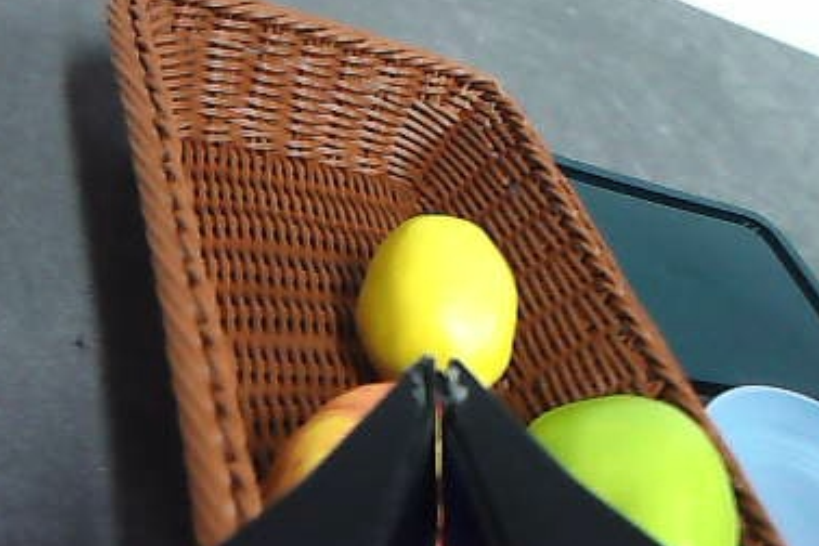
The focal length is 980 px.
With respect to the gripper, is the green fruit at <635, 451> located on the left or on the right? Right.
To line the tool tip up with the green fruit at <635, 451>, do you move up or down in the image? Down.
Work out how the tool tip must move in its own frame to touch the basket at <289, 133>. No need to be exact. 7 cm left, 5 cm down and 30 cm forward.
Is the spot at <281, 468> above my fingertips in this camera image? No.
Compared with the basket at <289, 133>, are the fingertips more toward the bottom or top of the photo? Bottom.
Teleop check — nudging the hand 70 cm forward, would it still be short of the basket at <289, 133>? No.
